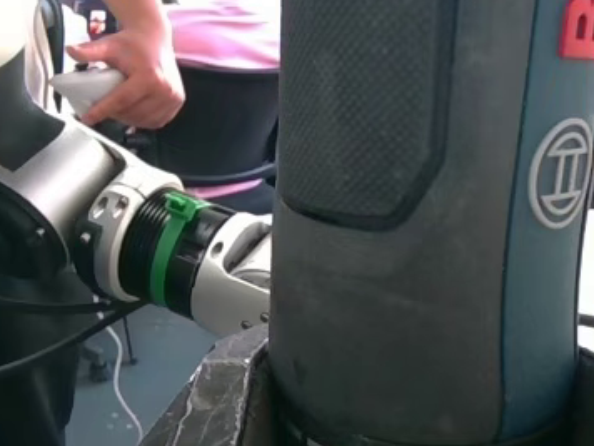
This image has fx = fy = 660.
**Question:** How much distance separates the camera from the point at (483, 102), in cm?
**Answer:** 6.2 centimetres

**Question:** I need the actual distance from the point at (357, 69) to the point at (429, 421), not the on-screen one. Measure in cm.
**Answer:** 3.7 centimetres

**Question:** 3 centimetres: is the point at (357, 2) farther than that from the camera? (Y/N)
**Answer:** Y

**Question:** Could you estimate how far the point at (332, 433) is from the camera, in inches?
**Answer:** 2.9 inches

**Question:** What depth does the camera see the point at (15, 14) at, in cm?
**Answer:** 28.0 centimetres

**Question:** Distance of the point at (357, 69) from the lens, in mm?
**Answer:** 65 millimetres

